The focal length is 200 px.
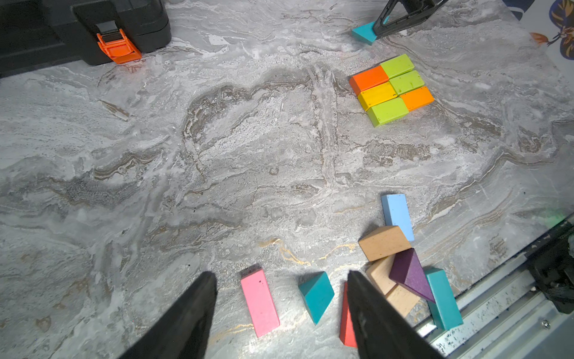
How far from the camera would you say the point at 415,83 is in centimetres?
34.0

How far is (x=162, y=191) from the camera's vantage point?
10.57 inches

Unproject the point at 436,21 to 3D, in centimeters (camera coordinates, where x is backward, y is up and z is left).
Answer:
(-41.2, 28.6, -31.6)

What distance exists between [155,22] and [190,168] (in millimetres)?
196

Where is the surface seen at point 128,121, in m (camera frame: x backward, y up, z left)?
(-0.288, 0.064, 0.221)

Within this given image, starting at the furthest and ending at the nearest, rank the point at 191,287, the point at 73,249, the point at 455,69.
the point at 455,69 → the point at 73,249 → the point at 191,287

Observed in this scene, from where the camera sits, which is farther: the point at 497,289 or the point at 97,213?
the point at 497,289

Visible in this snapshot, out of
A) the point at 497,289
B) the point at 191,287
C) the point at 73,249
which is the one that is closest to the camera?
the point at 191,287

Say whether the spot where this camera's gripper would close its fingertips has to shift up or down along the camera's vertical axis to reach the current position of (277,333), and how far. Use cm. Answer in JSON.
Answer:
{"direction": "down", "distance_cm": 13.4}

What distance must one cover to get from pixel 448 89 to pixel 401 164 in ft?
0.591

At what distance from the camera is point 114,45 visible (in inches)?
10.79

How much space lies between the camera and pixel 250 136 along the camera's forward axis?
303mm

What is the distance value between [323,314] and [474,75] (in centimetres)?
48.2

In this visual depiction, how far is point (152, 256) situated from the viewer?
248 millimetres

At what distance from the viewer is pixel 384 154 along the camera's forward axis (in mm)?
319

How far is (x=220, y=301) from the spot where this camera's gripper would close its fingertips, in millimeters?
193

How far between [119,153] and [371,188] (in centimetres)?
36.1

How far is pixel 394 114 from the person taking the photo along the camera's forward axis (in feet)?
1.058

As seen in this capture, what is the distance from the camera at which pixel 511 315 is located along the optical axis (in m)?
0.274

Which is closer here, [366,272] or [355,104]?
[366,272]

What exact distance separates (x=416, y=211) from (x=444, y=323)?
13.0 cm

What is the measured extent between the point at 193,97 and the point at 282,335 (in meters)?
0.328

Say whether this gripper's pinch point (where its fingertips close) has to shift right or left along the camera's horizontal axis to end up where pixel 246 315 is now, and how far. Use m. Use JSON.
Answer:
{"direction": "left", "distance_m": 0.044}

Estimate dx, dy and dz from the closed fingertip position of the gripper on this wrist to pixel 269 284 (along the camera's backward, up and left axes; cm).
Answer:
(-15.8, -8.5, 1.7)

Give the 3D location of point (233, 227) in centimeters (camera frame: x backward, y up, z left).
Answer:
(-26.6, -7.2, 6.6)

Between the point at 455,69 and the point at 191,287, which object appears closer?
the point at 191,287

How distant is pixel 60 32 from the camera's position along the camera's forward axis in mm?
245
